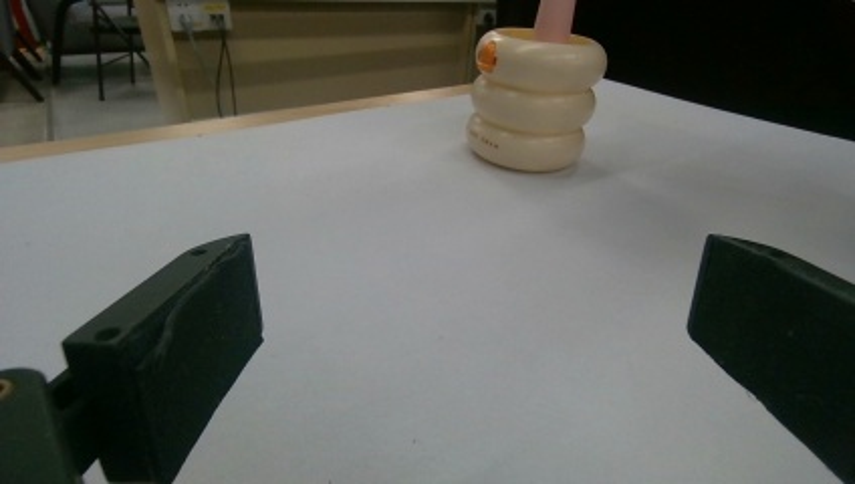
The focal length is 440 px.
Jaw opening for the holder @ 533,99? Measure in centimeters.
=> about 9.7cm
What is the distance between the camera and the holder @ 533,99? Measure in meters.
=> about 0.330m
